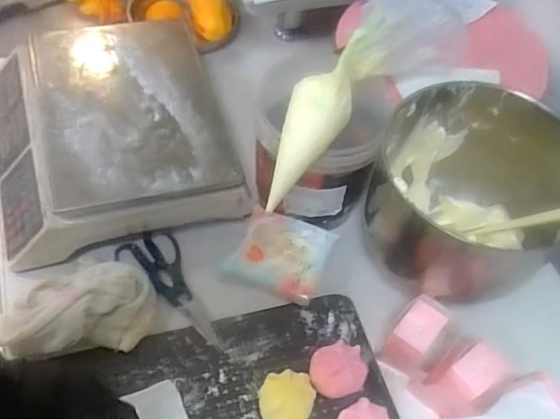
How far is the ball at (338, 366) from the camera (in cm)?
59.4
